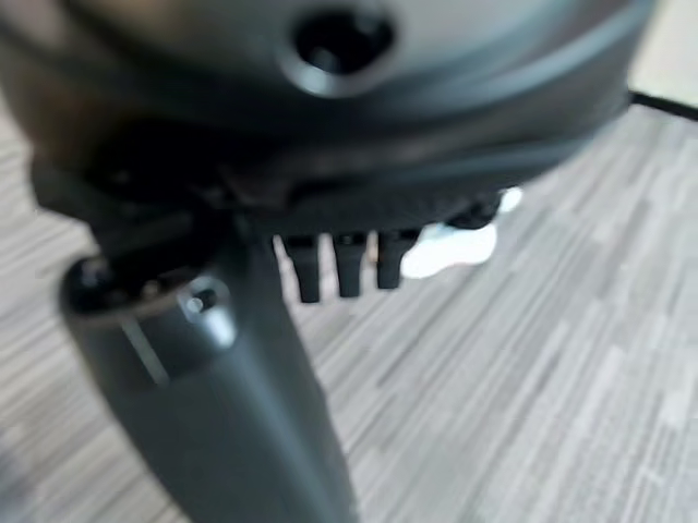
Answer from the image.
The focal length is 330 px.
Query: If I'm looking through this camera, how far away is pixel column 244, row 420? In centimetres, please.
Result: 6.2 cm.
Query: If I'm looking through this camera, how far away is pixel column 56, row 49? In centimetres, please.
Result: 4.2 cm.
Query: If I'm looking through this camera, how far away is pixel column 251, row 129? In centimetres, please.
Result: 4.8 cm.
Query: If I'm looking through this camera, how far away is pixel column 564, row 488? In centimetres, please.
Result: 25.4 cm.
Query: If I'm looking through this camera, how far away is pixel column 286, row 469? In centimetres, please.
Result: 7.1 cm.
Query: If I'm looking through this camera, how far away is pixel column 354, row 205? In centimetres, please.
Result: 6.1 cm.
